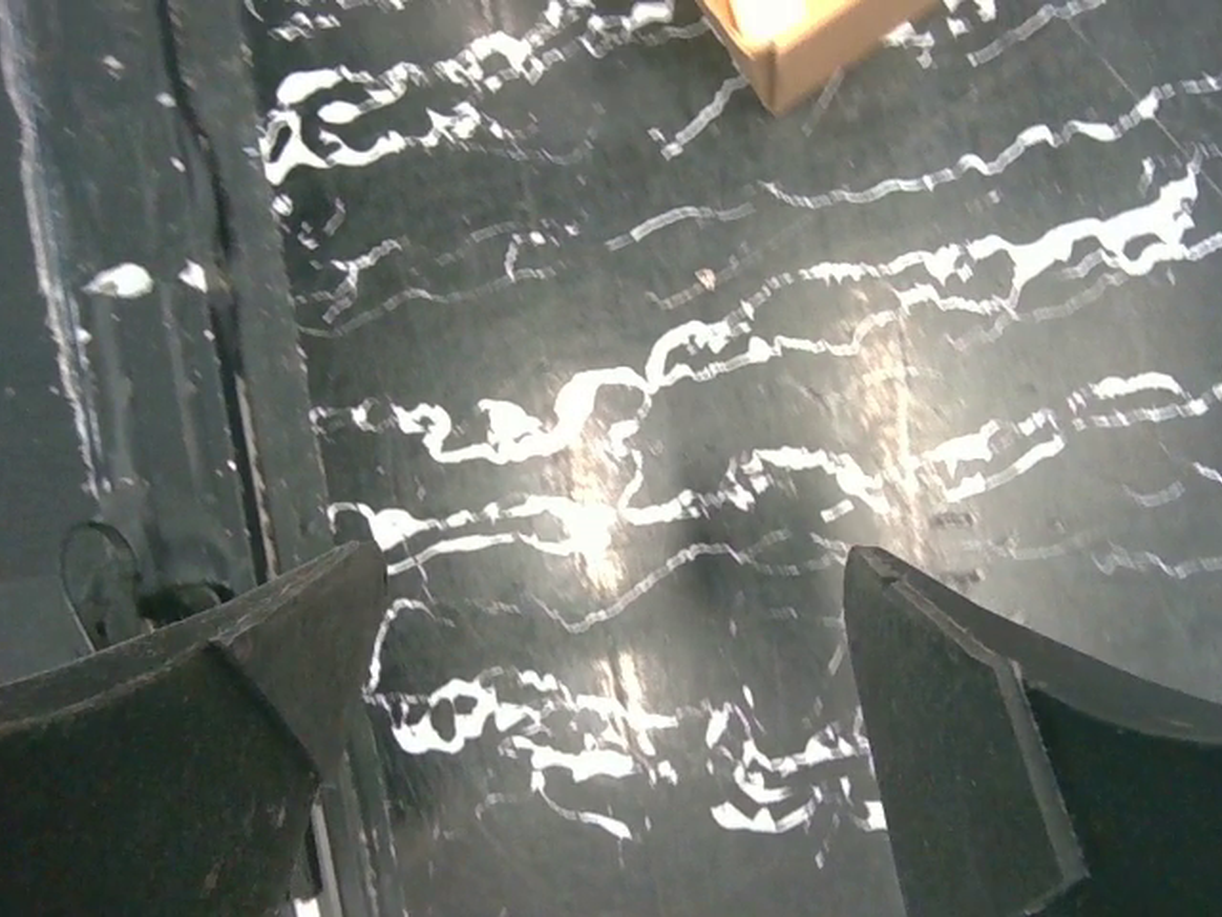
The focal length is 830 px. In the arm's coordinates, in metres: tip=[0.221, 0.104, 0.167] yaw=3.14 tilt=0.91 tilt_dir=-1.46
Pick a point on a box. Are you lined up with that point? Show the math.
Box: at (793, 62)
Spot straight below the gripper: (685, 526)
Error right in the image ≈ 0.039 m
Error up in the image ≈ 0.151 m
Image right, in the arm's axes = (cos(yaw), sin(yaw)) = (cos(3.14), sin(3.14)) = (-1.000, 0.002)
Image up, in the arm's axes = (-sin(yaw), cos(yaw)) = (-0.002, -1.000)
Move = error right * image right + error up * image up = 0.039 * (-1.000, 0.002) + 0.151 * (-0.002, -1.000) = (-0.039, -0.151) m
Goal = tip + move = (0.221, 0.104) + (-0.039, -0.151) = (0.182, -0.047) m
Distance to move = sqrt((-0.039)^2 + (-0.151)^2) = 0.156 m
Lined up (within 0.02 m)? 0.156 >= 0.02, so no
